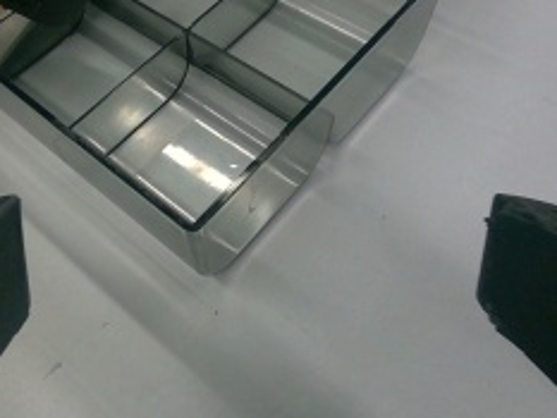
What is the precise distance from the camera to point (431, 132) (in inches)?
7.46

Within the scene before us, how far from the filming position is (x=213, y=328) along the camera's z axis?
0.155m

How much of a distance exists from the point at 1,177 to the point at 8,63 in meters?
0.048

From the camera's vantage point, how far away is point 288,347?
153 millimetres

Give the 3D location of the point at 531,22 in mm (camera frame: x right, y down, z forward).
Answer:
(99, -74, 216)

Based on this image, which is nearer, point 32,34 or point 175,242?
point 175,242

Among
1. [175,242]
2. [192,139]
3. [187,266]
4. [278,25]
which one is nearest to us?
[175,242]

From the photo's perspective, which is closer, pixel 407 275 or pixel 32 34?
pixel 407 275

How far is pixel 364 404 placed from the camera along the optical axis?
0.147m

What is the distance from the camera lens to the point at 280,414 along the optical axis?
0.475 feet

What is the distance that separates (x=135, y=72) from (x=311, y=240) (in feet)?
0.309

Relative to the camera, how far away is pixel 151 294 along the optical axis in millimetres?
158

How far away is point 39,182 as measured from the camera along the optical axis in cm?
17.5

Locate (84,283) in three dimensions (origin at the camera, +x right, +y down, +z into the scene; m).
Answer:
(-0.061, 0.024, 0.159)

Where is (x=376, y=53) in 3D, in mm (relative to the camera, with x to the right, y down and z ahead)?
(29, -47, 158)

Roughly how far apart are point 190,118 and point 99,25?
0.213 ft

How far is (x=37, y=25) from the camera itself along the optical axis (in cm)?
19.0

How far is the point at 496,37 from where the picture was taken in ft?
0.695

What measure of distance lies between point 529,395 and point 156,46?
0.172 m

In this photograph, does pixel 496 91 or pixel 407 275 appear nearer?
pixel 407 275

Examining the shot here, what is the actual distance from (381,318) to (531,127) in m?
0.090

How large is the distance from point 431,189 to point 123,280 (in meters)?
0.104

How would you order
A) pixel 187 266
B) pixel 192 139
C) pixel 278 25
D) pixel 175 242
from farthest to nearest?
pixel 278 25 > pixel 192 139 > pixel 187 266 > pixel 175 242
